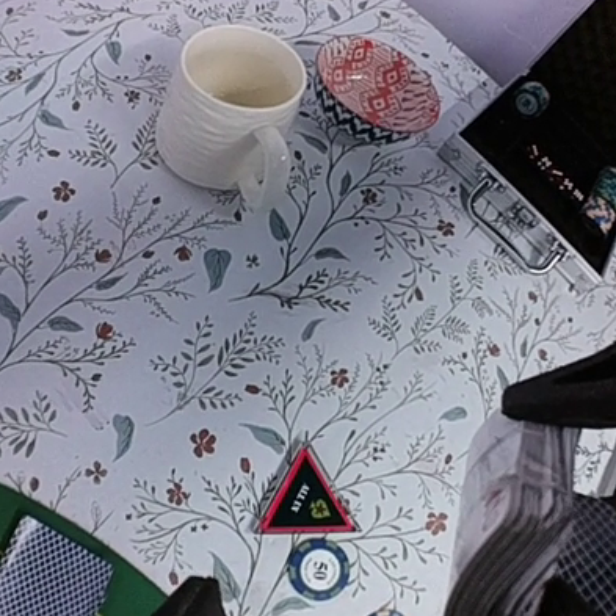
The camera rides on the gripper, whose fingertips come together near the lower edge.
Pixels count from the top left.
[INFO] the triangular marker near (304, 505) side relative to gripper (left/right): left
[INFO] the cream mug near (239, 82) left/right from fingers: 10 cm to the left
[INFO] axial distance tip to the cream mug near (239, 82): 35 cm
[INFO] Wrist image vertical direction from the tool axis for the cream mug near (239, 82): up
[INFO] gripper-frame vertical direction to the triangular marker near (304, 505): down
